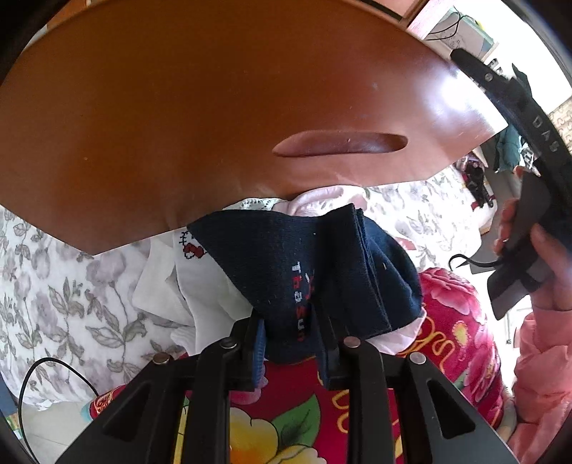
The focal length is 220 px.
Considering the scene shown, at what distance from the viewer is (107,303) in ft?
0.675

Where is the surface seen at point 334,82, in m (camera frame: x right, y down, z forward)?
(0.019, -0.062, 0.065)

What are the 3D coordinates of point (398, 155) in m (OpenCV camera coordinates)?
(0.091, -0.072, 0.149)

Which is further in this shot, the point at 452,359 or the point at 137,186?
the point at 452,359

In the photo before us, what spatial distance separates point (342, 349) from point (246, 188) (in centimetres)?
10.4

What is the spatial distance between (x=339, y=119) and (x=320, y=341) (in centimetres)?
9.9

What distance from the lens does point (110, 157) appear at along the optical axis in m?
0.059

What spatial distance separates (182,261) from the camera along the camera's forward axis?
14.3cm

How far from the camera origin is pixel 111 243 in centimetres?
12.1

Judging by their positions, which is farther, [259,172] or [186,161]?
[259,172]

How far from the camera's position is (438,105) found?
8.6 cm

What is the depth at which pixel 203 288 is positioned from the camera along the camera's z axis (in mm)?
142

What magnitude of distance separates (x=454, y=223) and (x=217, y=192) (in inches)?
22.08

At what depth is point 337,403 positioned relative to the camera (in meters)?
0.102

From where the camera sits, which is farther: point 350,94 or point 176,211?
point 176,211

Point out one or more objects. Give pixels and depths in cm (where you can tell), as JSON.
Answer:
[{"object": "grey flowered sheet", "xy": [71, 303]}, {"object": "red floral blanket", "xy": [460, 321], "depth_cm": 14.2}, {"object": "pale pink garment", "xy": [321, 198]}]

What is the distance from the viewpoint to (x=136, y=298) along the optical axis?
0.221 metres
